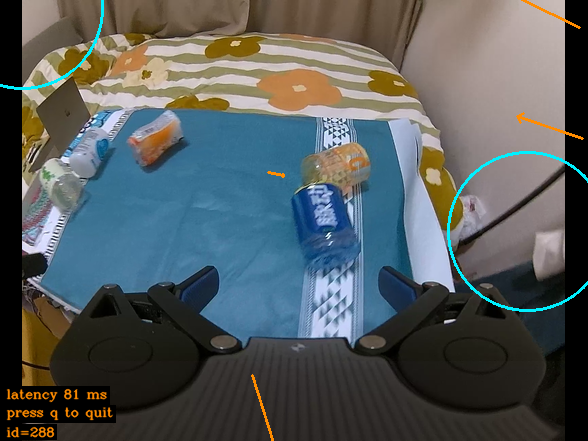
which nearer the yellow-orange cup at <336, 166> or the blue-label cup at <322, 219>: blue-label cup
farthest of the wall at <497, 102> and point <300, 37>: point <300, 37>
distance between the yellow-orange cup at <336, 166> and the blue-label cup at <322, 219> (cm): 8.2
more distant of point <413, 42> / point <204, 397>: point <413, 42>
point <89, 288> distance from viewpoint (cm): 23.7
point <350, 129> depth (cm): 43.5
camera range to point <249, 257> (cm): 29.2
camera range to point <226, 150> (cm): 38.2
